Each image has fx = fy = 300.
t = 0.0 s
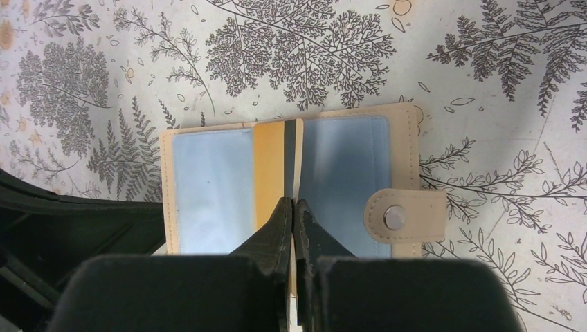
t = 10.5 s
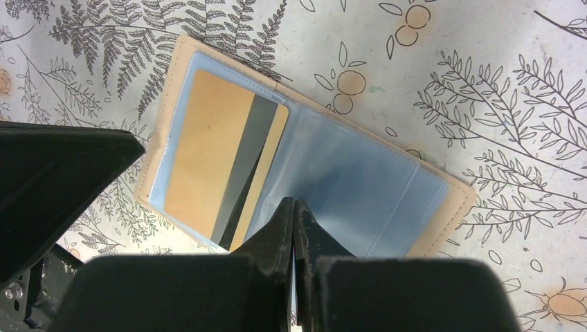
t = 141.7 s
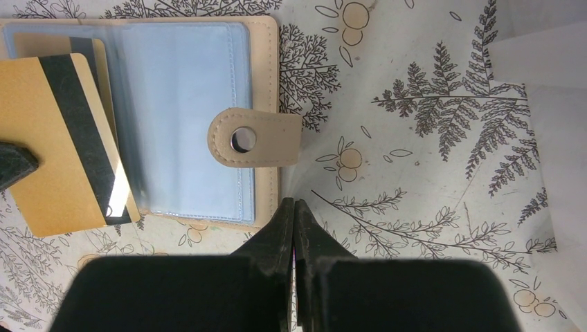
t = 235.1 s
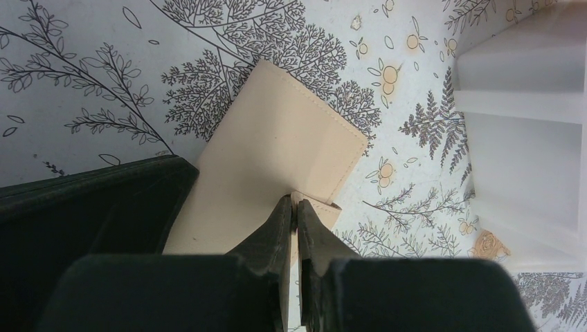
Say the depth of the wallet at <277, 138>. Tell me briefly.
It's 147 mm away.

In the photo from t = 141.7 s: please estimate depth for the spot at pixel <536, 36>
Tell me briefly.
Estimated at 79 mm.

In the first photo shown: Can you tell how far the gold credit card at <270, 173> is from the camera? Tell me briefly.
Roughly 161 mm.

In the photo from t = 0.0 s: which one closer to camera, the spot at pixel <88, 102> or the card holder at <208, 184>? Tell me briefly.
The card holder at <208, 184> is in front.

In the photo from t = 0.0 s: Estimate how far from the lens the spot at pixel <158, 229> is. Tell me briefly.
Close to 199 mm.

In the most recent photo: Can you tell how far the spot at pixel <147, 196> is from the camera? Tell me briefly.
Somewhere near 115 mm.

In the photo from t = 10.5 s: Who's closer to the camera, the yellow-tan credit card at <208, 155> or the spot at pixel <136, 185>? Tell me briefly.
The yellow-tan credit card at <208, 155>, it seems.

